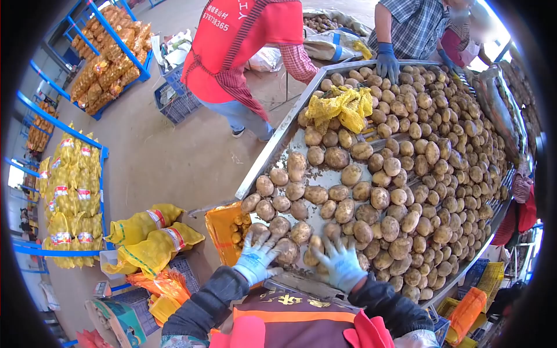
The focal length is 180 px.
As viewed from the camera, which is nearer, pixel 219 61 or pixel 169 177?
pixel 219 61

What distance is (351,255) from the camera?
408 mm

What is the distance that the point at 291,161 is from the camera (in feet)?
1.686

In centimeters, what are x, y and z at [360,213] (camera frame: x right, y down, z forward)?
(24.5, 10.2, 47.0)

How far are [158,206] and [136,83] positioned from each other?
1.953 meters

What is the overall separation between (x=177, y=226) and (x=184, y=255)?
0.958 feet

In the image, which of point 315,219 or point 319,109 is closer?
point 319,109

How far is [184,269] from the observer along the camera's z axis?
3.648 ft

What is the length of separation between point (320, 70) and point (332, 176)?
39.7 centimetres

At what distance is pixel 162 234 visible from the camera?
920mm

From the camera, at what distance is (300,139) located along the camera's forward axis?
1.888ft

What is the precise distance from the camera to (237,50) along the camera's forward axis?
0.476 meters

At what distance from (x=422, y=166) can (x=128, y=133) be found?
247.0 cm

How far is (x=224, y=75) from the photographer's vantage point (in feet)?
1.872

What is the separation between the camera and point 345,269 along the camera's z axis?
14.73 inches

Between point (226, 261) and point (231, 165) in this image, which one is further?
point (231, 165)

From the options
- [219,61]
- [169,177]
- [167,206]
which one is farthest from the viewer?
[169,177]

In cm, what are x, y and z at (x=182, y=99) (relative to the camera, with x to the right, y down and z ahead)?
(-80.0, -68.4, 126.7)

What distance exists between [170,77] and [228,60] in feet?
2.671

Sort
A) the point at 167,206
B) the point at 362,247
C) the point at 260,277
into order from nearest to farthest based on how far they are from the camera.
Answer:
the point at 260,277 → the point at 362,247 → the point at 167,206

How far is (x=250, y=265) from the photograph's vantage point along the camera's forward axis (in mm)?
405

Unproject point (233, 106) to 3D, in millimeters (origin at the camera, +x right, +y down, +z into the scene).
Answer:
(-198, -334, 759)

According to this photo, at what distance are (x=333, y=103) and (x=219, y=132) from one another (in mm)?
1177
